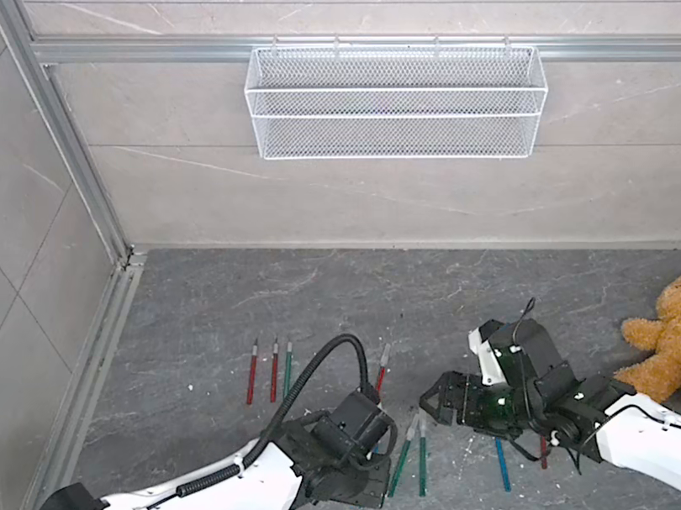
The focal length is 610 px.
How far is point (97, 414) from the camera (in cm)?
100.1
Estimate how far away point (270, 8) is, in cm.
89.9
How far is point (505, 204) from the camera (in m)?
1.192
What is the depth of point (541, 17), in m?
0.913
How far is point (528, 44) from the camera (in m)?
0.919
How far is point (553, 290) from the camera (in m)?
1.171
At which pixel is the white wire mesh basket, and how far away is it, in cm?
(301, 112), 89.6 cm
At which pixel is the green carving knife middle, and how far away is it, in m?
(398, 470), 0.935 m
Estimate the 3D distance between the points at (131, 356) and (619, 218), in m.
0.958
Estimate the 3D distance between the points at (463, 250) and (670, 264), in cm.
41.8
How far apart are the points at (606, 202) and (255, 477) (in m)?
0.909
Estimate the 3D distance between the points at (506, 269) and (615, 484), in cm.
45.1
